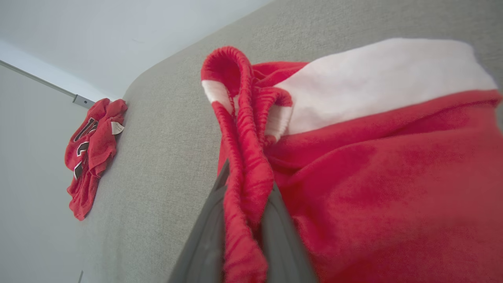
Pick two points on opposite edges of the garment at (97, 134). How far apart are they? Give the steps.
Real span: about 21.2 cm
Edges: (71, 195), (112, 102)
Span in the image = sqrt((112 - 71)^2 + (195 - 102)^2) = 102 px
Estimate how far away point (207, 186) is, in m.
0.193
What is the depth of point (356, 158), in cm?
10.5
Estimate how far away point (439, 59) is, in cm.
10.2
